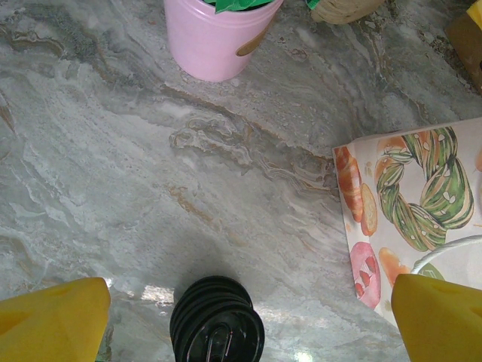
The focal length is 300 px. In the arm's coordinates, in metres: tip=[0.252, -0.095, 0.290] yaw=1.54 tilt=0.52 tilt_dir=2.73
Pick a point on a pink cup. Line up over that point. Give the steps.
Pink cup: pixel (212, 44)
Spot straight below the gripper: (201, 216)
Error right in the picture ≈ 0.003 m
Error up in the picture ≈ 0.163 m
Picture right, in the arm's axes = (cos(yaw), sin(yaw)) = (cos(1.54), sin(1.54)) = (0.031, 1.000)
Picture up, in the arm's axes = (-sin(yaw), cos(yaw)) = (-1.000, 0.031)
Move = error right * picture right + error up * picture up = 0.003 * (0.031, 1.000) + 0.163 * (-1.000, 0.031) = (-0.163, 0.008) m
Goal = tip + move = (0.252, -0.095) + (-0.163, 0.008) = (0.089, -0.087) m
Length of the move = sqrt((-0.163)^2 + 0.008^2) = 0.163 m
Already lined up (within 0.02 m)? 0.163 >= 0.02, so no
